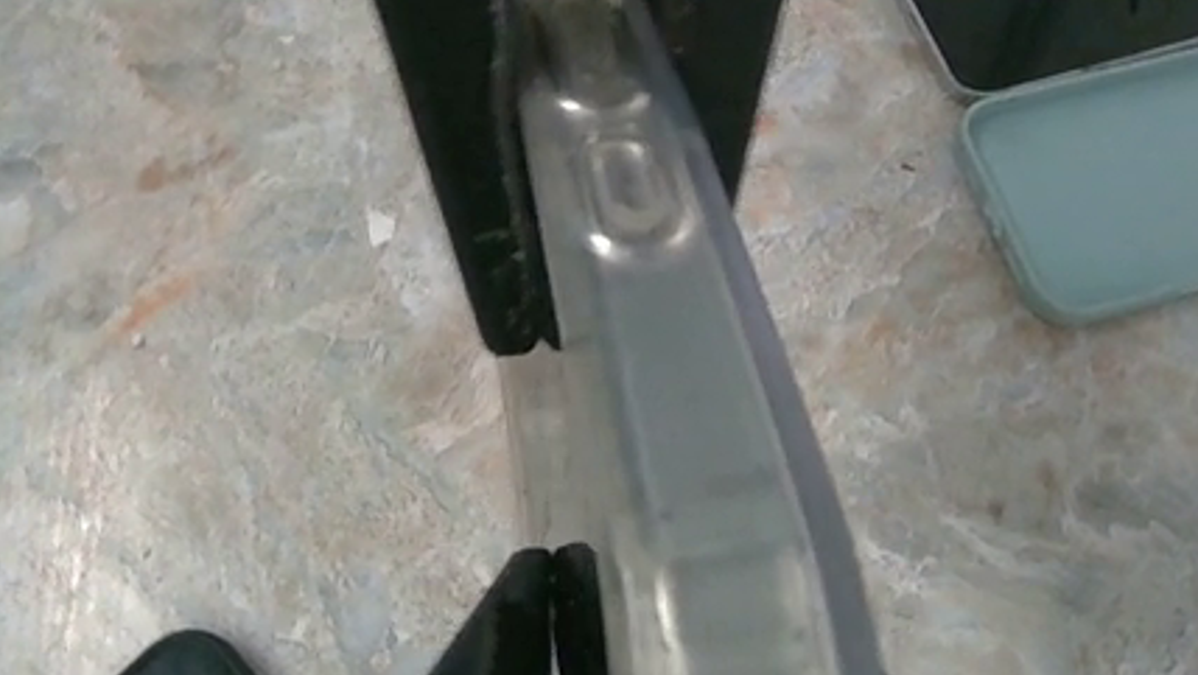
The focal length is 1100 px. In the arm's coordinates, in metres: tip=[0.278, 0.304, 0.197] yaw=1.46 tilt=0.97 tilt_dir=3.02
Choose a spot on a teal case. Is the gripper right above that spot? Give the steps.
Teal case: pixel (1177, 175)
Going straight down, the gripper lands at: (655, 606)
Error right in the image: about 0.164 m
Error up in the image: about 0.155 m
Image right, in the arm's axes = (cos(yaw), sin(yaw)) = (cos(1.46), sin(1.46)) = (0.111, 0.994)
Image up, in the arm's axes = (-sin(yaw), cos(yaw)) = (-0.994, 0.111)
Move = error right * image right + error up * image up = 0.164 * (0.111, 0.994) + 0.155 * (-0.994, 0.111) = (-0.136, 0.180) m
Goal = tip + move = (0.278, 0.304) + (-0.136, 0.180) = (0.142, 0.484) m
Distance to move = sqrt((-0.136)^2 + 0.180^2) = 0.226 m
Lined up (within 0.02 m)? 0.226 >= 0.02, so no
